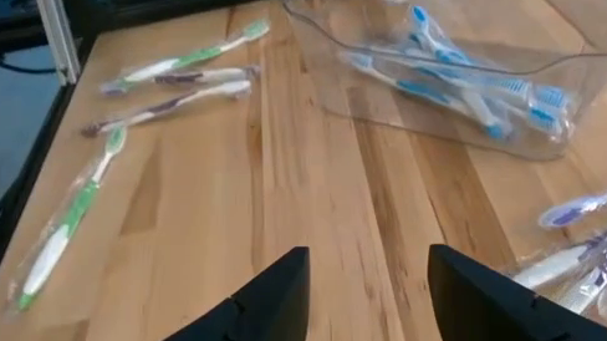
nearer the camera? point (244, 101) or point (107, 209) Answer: point (107, 209)
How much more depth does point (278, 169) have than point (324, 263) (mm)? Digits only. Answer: 68
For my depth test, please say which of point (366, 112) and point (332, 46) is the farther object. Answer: point (332, 46)
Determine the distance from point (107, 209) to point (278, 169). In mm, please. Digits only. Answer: 154
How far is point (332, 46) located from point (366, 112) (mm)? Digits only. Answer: 115
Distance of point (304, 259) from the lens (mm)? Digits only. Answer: 92
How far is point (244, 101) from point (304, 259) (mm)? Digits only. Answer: 351
